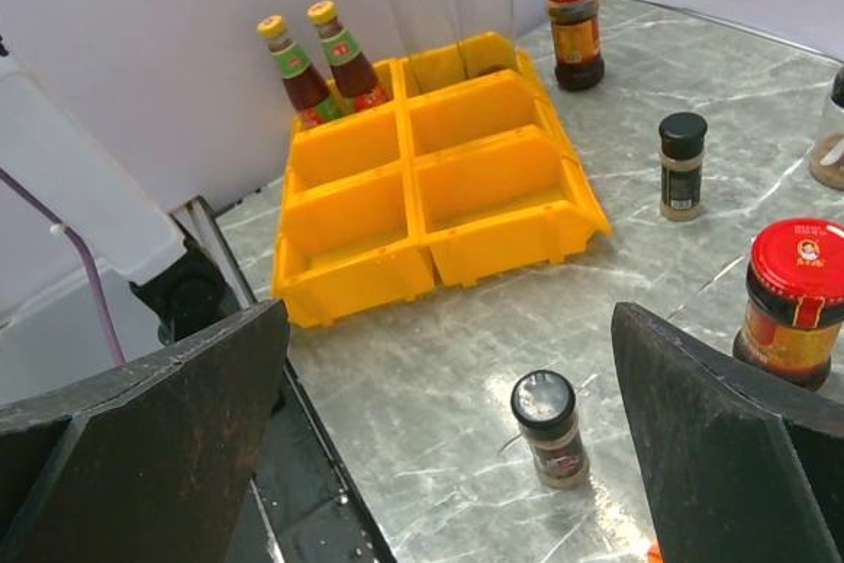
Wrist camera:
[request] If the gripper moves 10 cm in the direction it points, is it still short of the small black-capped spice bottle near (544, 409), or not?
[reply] No
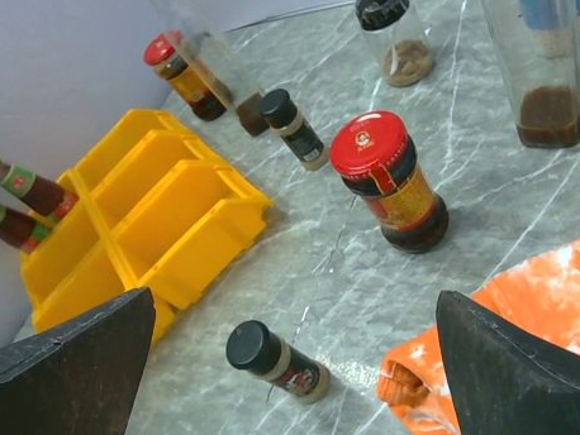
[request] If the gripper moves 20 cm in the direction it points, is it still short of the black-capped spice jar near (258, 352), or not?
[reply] No
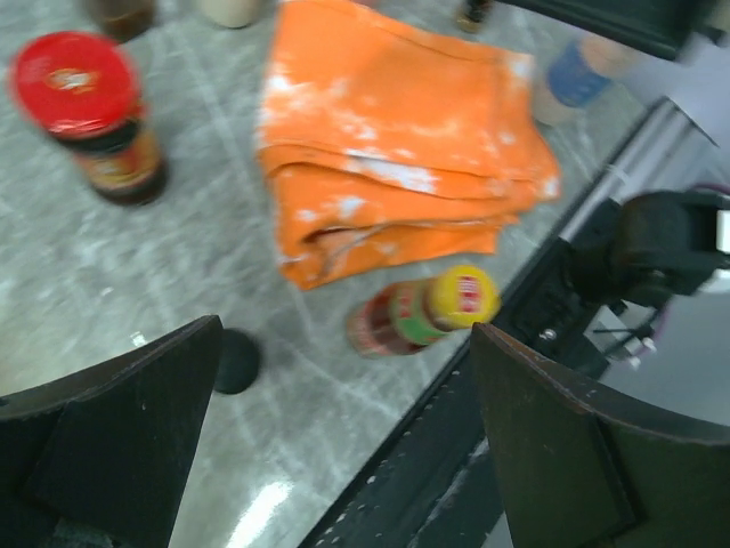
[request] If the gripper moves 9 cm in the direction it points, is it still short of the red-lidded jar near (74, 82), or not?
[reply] Yes
